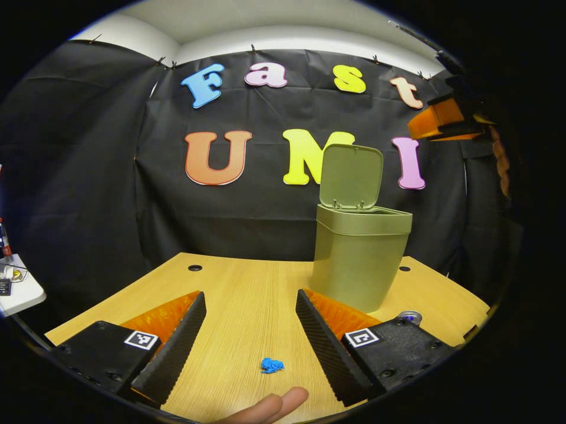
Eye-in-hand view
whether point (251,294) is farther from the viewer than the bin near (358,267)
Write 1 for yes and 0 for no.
1

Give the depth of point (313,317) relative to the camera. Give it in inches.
roughly 4.0 in

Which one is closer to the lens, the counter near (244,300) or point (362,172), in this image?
the counter near (244,300)

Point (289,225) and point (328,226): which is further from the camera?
point (289,225)

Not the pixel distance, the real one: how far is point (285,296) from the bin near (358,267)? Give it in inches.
roughly 8.3 in

